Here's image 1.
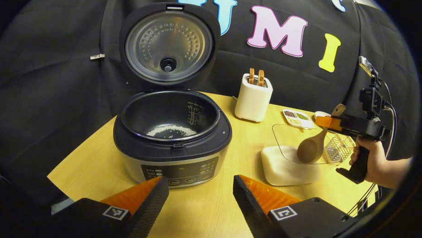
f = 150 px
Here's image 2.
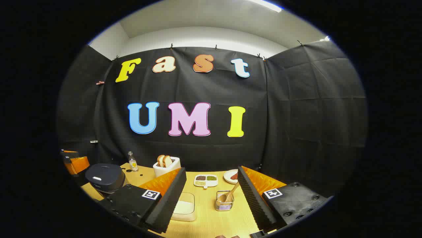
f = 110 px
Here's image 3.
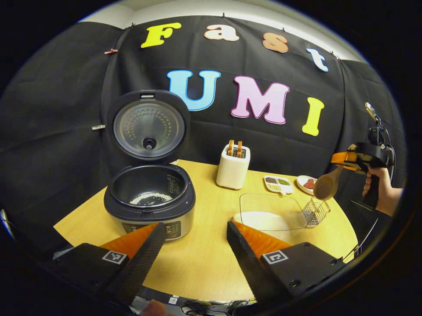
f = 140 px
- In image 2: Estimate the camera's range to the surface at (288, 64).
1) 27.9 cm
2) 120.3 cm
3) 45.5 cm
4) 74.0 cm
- 4)
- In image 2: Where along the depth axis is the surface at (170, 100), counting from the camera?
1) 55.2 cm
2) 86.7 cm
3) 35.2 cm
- 2)
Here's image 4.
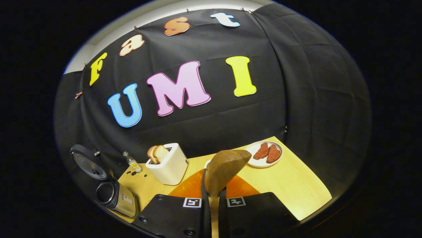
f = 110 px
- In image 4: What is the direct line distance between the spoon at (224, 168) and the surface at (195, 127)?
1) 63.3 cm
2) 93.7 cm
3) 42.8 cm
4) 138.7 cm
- 1)
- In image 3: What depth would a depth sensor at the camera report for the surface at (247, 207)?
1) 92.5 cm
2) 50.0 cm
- 2)
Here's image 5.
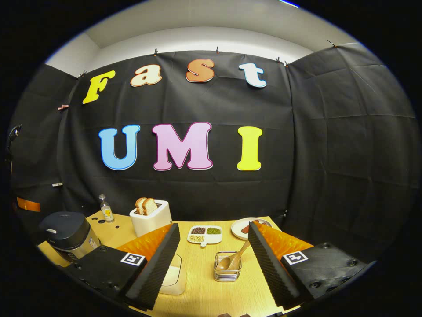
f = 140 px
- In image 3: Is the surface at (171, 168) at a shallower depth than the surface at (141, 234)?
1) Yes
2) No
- 2)
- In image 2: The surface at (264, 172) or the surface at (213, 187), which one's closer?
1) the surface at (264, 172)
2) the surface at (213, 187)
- 2)
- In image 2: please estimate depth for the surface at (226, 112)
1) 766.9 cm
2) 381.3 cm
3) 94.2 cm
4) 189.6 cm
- 3)
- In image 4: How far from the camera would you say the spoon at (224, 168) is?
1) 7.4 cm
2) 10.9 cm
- 1)
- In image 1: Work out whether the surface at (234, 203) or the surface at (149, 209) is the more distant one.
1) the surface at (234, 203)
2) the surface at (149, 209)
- 1)
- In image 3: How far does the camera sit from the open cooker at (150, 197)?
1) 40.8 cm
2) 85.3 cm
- 1)
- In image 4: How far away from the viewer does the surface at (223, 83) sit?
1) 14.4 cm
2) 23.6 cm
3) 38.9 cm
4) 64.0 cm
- 4)
